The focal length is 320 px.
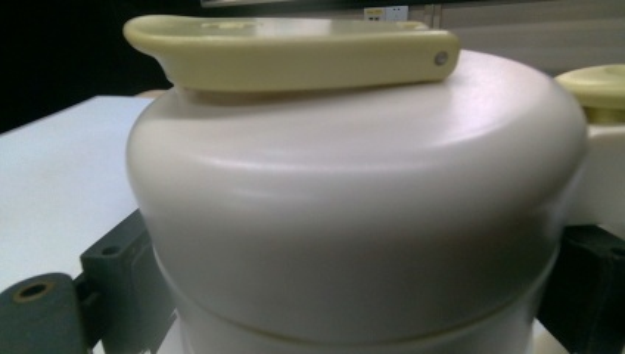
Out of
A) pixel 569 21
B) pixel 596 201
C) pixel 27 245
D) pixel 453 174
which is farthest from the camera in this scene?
pixel 569 21

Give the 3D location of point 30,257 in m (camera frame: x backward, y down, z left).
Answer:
(-0.207, 0.053, 0.183)

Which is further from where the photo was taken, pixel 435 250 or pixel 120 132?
pixel 120 132

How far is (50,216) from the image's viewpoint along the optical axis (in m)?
0.24

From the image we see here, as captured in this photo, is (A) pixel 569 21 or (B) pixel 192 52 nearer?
(B) pixel 192 52

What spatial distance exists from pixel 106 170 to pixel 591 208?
1.133 ft

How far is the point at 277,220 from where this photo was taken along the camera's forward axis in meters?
0.04

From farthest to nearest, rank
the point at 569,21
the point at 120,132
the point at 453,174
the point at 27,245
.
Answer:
the point at 569,21, the point at 120,132, the point at 27,245, the point at 453,174

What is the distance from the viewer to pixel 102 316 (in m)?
0.06

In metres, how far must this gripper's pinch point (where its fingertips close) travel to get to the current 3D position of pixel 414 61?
0.06

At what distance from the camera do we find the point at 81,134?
0.39 metres

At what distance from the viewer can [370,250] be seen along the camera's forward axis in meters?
0.04

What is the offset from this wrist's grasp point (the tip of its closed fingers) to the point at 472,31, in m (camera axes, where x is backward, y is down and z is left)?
(-1.115, -0.565, -0.610)

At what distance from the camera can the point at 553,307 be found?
0.07m

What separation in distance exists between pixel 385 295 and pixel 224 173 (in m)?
0.03

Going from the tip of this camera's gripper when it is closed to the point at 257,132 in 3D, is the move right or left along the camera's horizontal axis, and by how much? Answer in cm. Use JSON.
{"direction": "left", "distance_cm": 1.7}

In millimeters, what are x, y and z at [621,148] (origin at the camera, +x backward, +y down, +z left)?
(-58, -5, -57)

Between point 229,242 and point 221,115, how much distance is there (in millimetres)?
24

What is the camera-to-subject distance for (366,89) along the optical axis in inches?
2.37

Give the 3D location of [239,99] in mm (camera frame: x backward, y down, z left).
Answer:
(-59, -14, 13)

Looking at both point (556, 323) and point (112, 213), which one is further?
point (112, 213)

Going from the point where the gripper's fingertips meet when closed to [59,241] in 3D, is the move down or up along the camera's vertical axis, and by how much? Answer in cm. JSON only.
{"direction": "down", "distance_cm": 3.8}

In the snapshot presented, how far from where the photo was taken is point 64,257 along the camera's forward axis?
0.20 metres

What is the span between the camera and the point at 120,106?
47.4 cm

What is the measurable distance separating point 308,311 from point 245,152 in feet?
0.08

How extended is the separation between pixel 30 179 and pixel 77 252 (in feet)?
0.51

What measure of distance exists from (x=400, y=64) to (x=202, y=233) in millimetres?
43
